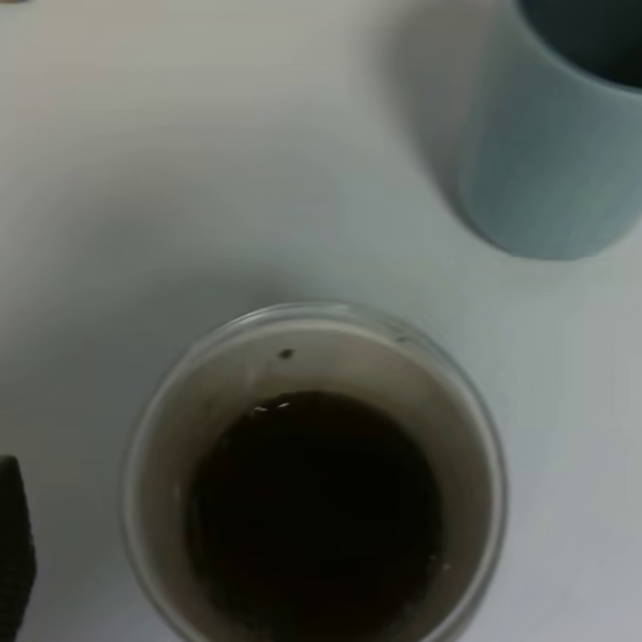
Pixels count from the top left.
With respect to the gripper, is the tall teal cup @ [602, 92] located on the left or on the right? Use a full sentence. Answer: To reach the tall teal cup @ [602, 92], the hand has to go right.
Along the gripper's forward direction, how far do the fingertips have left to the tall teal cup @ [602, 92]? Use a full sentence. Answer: The forward offset of the tall teal cup @ [602, 92] from the gripper's fingertips along the approach axis is 2.6 in.
